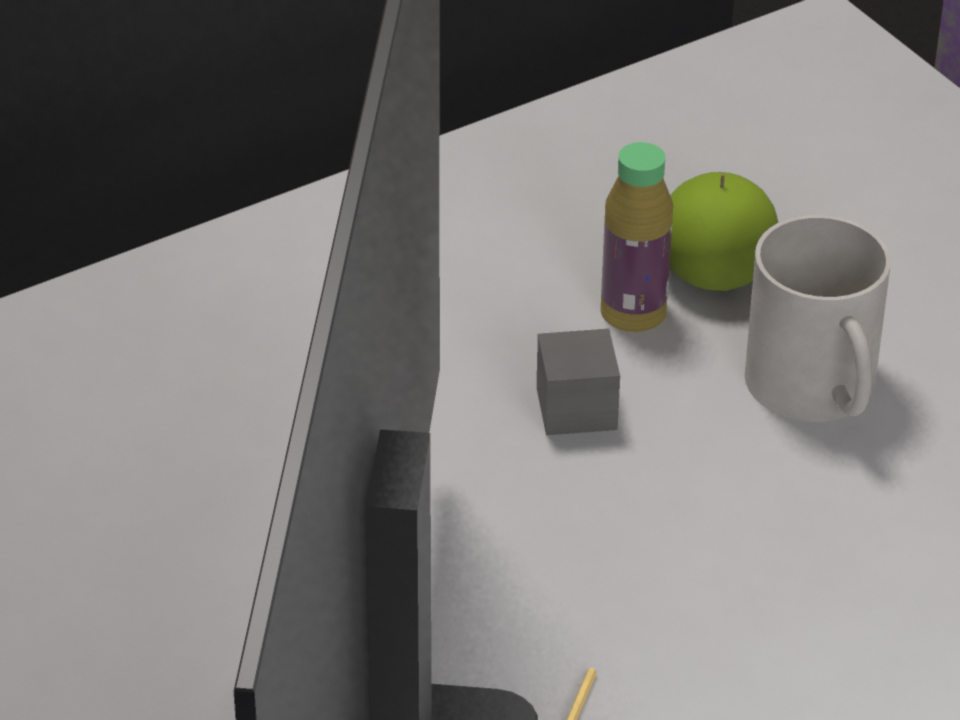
Prompt: Depth of the cube at (577, 381) from the viewer (centimetres)?
Response: Around 182 centimetres

Prompt: How do the spot at pixel (432, 342) and the spot at pixel (351, 125) compare, which is closer to the camera?
Response: The spot at pixel (432, 342)

Prompt: Can you tell how far the spot at pixel (882, 254) is from the camera (centimetres)?
Response: Around 183 centimetres

Prompt: How far from the camera would you say the mug at (816, 334) is (centimetres)?
Response: Around 181 centimetres

Prompt: How far is the cube at (577, 381) away from the spot at pixel (786, 541) (centimetres)?
Response: Around 17 centimetres

Prompt: Say the depth of the spot at pixel (786, 541). [centimetres]
Response: Around 178 centimetres

